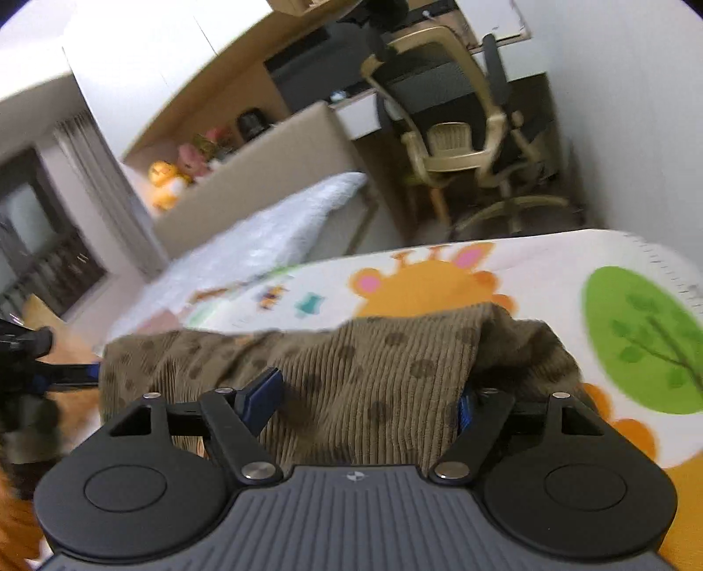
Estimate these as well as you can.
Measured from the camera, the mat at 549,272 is 27.4 cm away.
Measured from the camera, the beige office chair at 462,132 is 99.0 cm away.
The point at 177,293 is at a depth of 110.4 cm.
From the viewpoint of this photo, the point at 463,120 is 100.4 cm away.
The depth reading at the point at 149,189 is 186.0 cm.
